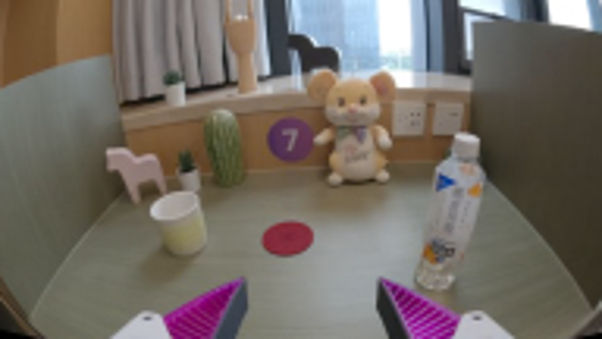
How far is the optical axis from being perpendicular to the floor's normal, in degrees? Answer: 25°
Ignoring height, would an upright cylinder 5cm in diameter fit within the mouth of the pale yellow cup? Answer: yes
